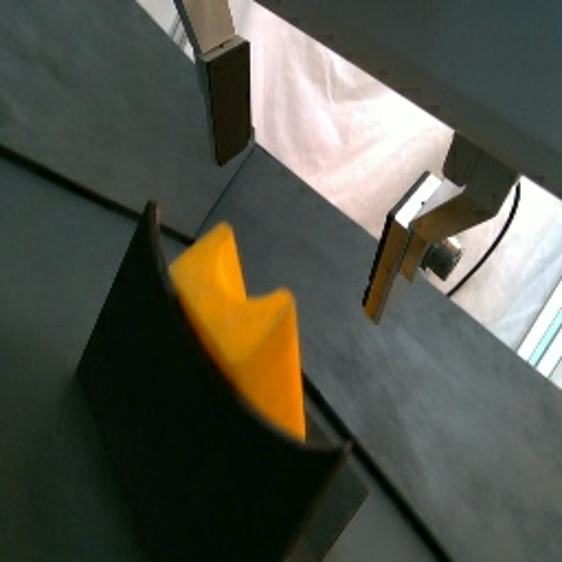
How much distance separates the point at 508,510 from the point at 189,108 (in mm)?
491

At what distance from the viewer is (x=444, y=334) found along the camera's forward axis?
15.07 inches

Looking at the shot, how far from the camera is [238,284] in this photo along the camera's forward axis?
146mm

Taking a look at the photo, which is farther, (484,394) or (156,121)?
(156,121)

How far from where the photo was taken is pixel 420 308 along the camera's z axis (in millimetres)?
403

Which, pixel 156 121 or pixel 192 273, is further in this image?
pixel 156 121

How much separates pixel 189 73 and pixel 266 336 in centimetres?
45.3

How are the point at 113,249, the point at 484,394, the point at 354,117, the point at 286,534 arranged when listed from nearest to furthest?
the point at 286,534
the point at 113,249
the point at 484,394
the point at 354,117

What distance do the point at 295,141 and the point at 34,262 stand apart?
54.4 cm

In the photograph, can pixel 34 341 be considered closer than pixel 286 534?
No

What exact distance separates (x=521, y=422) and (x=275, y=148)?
0.536m

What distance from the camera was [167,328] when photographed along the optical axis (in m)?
0.139

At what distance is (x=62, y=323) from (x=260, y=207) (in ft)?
1.134

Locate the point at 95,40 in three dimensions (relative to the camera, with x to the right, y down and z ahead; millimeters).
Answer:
(-192, -195, 364)

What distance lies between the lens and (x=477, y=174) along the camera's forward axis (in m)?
0.092

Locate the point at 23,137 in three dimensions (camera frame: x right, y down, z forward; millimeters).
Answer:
(-220, -96, 298)

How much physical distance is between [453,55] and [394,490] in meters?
0.287

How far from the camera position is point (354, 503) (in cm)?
18.3

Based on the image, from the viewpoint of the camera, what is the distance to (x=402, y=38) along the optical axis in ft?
0.244

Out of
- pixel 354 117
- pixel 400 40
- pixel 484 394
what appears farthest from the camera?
pixel 354 117

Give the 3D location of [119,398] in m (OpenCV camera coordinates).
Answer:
(-0.068, 0.038, 0.150)

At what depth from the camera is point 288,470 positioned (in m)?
0.104

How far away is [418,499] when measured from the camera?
287 mm
